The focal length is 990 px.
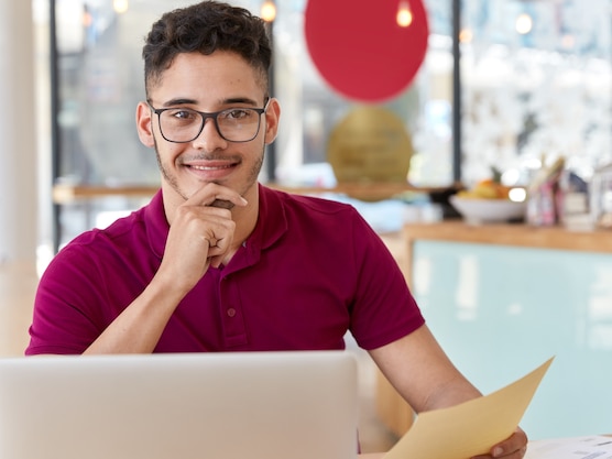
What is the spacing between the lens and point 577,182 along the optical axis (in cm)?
343

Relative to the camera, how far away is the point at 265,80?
66.1 inches

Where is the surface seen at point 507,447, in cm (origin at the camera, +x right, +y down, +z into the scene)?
(27, 29, 132)

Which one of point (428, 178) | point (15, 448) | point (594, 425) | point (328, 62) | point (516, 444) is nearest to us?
point (15, 448)

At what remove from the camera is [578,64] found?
7811 millimetres

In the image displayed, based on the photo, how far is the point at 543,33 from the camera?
25.3ft

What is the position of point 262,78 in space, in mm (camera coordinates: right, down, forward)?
(-73, -254, 1665)

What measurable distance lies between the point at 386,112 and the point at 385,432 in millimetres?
3684

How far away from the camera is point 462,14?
7.63 m

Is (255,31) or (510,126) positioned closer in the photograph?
(255,31)

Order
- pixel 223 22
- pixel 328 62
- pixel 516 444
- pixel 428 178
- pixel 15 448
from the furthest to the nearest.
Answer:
1. pixel 428 178
2. pixel 328 62
3. pixel 223 22
4. pixel 516 444
5. pixel 15 448

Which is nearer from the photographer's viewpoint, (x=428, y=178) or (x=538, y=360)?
(x=538, y=360)

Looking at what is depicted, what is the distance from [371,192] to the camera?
7.04 meters

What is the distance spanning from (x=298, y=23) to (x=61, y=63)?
68.0 inches

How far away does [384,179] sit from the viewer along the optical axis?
7.31 m

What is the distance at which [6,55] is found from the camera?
197 inches

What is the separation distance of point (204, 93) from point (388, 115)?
19.5ft

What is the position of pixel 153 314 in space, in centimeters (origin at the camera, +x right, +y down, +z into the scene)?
(-23, 13, 150)

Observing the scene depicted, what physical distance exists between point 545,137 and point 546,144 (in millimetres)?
63

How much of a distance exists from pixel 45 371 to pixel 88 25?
5.97 m

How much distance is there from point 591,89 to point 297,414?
732 centimetres

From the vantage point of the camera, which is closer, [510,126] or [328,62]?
[328,62]

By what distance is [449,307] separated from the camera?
12.1 feet
